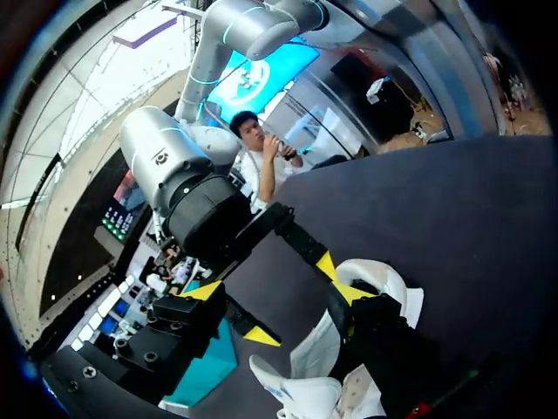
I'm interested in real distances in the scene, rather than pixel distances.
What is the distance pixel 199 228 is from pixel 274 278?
1.307 ft

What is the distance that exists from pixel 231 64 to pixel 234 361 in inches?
72.91

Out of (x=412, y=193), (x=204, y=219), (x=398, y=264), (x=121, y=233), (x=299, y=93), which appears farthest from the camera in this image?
(x=121, y=233)

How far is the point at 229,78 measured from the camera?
1241 millimetres

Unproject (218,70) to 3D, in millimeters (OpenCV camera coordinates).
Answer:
(-160, -388, 370)

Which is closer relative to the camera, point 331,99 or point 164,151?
point 164,151

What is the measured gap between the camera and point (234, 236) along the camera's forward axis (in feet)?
0.589

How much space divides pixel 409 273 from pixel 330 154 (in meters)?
2.009

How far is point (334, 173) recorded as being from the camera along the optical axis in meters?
0.587

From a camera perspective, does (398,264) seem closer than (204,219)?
No

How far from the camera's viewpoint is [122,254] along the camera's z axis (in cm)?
499.2

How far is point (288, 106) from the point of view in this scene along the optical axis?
10.916 ft

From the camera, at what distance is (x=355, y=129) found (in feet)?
5.509

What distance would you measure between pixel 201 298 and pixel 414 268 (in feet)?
0.841

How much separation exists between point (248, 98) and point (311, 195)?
1.230 meters

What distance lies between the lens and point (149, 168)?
6.64 inches

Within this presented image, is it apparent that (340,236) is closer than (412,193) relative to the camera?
No

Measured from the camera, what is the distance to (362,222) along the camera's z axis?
1.137ft

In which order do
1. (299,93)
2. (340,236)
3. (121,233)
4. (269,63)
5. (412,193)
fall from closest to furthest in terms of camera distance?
(412,193) → (340,236) → (269,63) → (299,93) → (121,233)

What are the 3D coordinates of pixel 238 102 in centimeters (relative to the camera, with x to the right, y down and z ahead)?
(-33.6, -95.4, 135.7)

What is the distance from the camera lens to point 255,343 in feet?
1.126

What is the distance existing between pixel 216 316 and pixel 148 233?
7224 millimetres

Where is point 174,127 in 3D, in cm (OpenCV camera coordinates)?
(-14.0, -11.7, 20.4)
